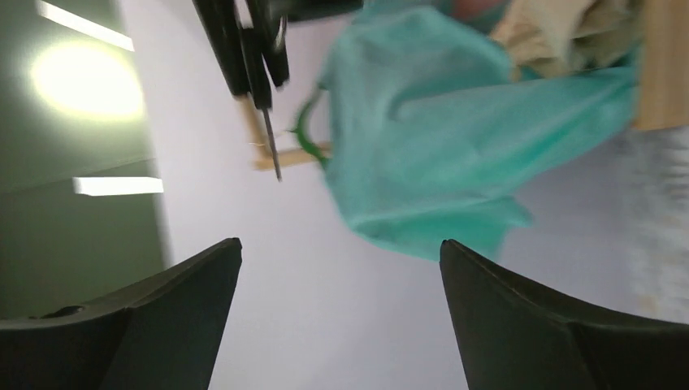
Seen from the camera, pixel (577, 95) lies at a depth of 0.438 meters.
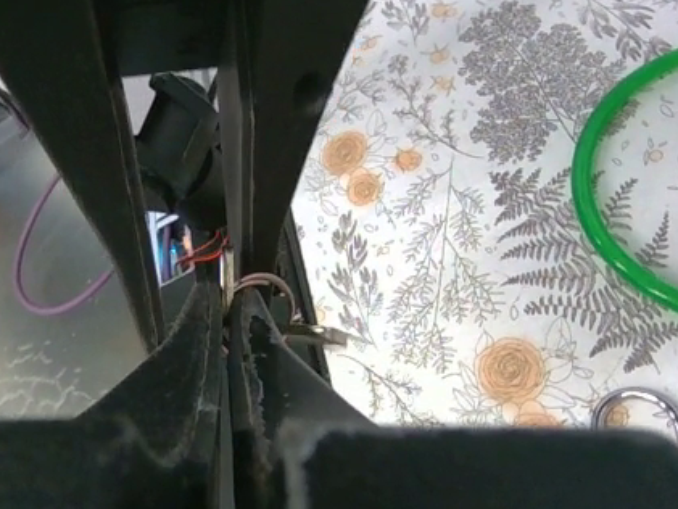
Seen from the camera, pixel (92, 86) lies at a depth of 0.116 meters.
